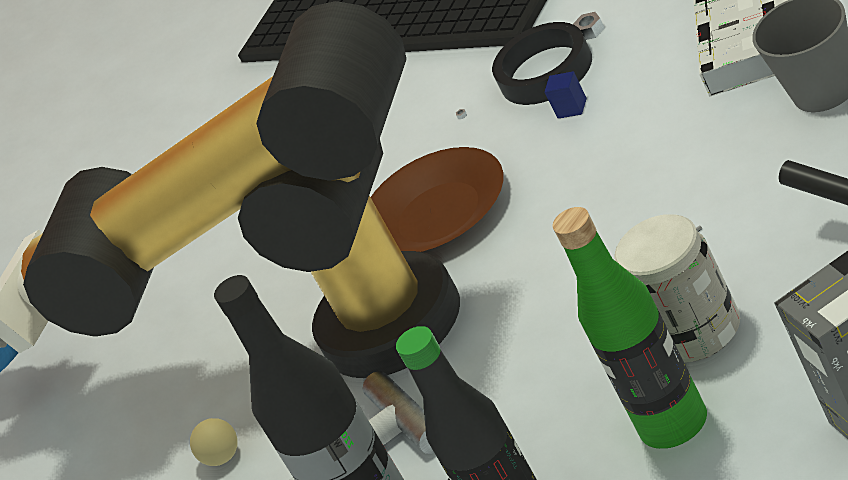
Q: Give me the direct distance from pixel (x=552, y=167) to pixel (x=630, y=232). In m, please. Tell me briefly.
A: The distance separating pixel (x=552, y=167) and pixel (x=630, y=232) is roughly 0.31 meters.
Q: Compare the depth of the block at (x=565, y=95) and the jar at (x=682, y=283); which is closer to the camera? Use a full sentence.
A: Between the block at (x=565, y=95) and the jar at (x=682, y=283), the lens is nearest to the jar.
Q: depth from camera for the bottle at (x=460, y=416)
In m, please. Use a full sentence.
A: From the lens, the bottle at (x=460, y=416) is about 2.07 meters away.
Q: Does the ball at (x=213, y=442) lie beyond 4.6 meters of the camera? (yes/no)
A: no
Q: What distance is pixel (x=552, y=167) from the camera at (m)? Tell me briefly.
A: The distance between the lens and pixel (x=552, y=167) is 2.55 meters.
